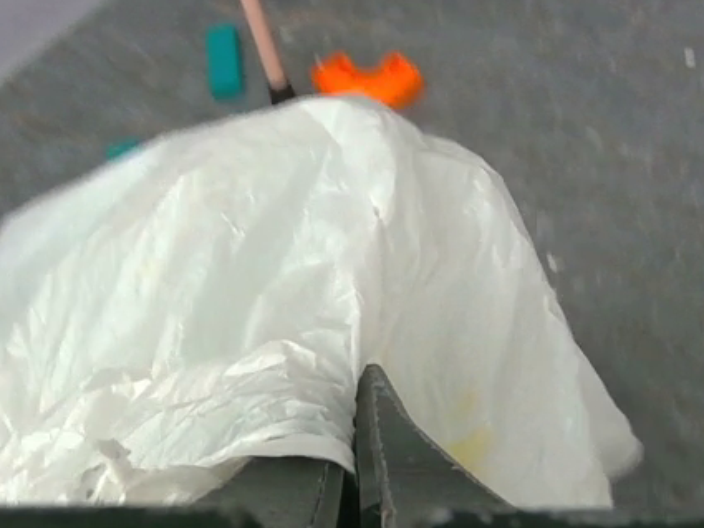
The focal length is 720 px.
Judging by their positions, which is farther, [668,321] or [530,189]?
[530,189]

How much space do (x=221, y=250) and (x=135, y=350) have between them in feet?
0.108

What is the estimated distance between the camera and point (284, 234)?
7.00 inches

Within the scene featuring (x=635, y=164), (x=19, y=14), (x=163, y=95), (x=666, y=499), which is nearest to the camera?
(x=666, y=499)

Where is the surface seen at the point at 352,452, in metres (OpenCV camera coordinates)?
(0.000, 0.026, 0.096)

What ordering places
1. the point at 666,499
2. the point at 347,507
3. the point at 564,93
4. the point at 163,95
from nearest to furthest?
the point at 347,507 < the point at 666,499 < the point at 564,93 < the point at 163,95

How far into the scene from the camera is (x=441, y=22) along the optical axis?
600mm

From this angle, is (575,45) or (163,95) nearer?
(575,45)

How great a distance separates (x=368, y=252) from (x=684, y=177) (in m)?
0.394

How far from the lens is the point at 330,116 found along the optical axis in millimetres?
191

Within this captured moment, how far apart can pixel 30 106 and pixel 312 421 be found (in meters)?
0.629

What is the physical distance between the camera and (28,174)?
603 mm

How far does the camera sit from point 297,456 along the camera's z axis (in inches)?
3.65

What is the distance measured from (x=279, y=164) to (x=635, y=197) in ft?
1.187

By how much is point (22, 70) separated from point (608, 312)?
56.1cm

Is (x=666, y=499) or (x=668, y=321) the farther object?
(x=668, y=321)

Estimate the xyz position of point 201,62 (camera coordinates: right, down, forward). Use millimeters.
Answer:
(-131, -175, 632)

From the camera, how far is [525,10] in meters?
0.589

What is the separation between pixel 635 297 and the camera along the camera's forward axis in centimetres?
44.7

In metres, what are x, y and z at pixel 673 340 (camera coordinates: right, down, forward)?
(0.195, 0.046, 0.429)

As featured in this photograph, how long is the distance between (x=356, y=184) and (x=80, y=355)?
84mm

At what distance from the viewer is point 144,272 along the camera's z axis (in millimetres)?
187

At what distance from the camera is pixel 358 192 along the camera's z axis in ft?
0.572
